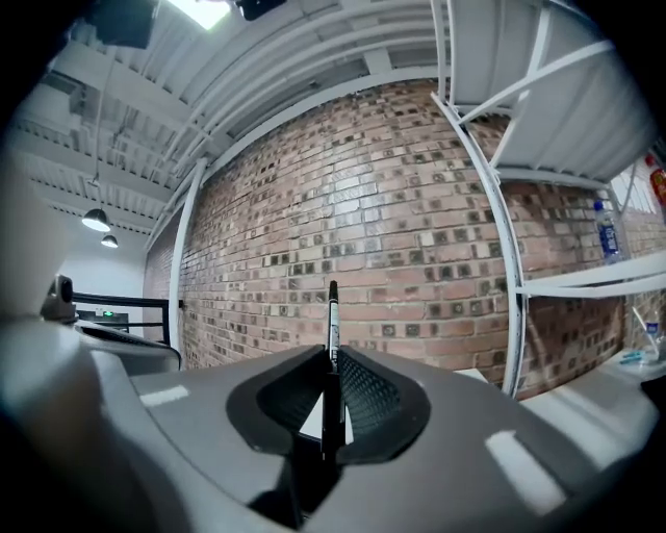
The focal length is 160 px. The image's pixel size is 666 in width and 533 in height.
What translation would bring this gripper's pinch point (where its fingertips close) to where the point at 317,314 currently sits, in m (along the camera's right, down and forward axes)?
(-0.059, 0.145, 0.507)

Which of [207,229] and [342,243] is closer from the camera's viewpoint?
[342,243]

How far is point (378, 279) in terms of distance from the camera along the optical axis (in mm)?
545

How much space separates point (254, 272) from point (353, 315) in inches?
22.64

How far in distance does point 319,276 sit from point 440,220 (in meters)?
0.508

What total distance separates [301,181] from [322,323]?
2.333 ft

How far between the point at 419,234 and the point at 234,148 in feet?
6.422

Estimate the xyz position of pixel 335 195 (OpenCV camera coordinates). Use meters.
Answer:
(0.006, -0.319, 0.676)

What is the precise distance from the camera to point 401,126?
0.608 meters

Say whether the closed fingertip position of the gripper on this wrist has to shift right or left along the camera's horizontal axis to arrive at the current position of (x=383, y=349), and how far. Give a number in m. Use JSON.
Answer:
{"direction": "right", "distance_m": 0.177}

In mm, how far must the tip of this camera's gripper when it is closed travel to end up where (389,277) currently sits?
470

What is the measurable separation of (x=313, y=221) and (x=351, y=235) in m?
0.199

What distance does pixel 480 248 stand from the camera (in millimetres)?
422

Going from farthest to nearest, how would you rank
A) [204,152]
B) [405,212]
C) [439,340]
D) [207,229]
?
[204,152]
[207,229]
[405,212]
[439,340]

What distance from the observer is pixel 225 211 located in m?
1.054

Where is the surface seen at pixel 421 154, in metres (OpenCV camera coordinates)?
(0.380, -0.483, 0.548)

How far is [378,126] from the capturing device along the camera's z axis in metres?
0.656

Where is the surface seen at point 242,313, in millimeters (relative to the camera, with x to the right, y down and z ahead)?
(-512, 271, 790)

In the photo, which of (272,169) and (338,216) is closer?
(338,216)

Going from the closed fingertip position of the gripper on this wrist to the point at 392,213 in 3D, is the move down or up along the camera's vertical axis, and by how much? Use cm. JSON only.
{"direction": "up", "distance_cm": 25.0}

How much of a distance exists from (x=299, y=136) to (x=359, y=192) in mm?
694

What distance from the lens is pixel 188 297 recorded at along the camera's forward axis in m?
1.147

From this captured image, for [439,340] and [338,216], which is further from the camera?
[338,216]

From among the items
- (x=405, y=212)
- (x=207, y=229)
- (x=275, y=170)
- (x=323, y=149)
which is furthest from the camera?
(x=207, y=229)

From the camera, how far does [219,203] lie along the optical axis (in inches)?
44.70

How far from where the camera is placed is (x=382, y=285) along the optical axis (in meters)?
0.537

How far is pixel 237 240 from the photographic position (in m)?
0.908
